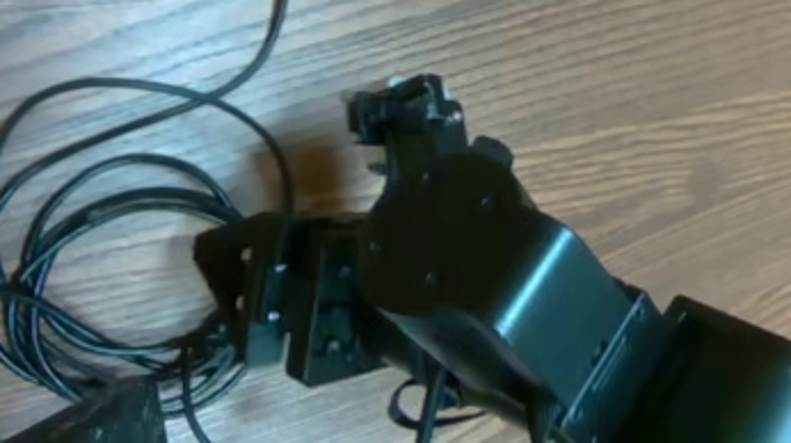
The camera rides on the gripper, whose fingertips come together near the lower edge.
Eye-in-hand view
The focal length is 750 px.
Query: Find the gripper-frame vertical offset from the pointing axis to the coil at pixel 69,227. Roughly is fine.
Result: 12 centimetres down.
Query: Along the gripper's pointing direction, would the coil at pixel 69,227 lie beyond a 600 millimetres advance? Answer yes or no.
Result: No.
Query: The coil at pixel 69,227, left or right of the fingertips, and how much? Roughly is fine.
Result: 22 centimetres left.
